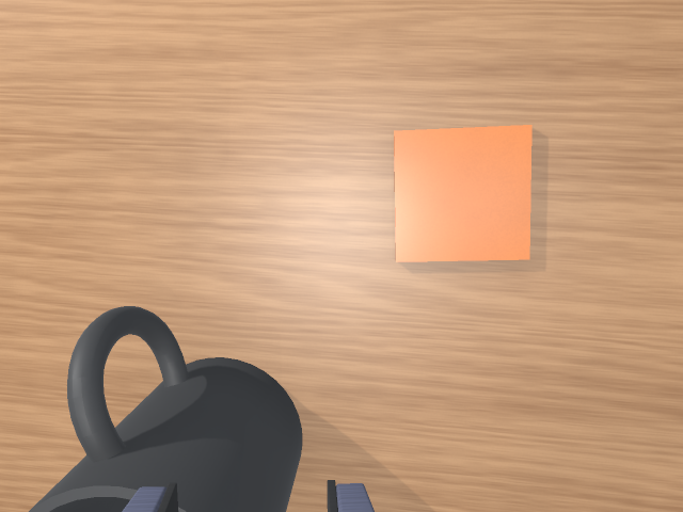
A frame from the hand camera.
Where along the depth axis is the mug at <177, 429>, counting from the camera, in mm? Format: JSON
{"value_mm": 178}
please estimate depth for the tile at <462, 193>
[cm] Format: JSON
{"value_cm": 22.9}
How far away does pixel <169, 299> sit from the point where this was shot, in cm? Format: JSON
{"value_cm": 24.5}
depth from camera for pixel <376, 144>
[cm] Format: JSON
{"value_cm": 23.2}
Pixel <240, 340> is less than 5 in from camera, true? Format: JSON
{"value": false}
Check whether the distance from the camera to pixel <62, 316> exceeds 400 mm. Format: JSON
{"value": false}
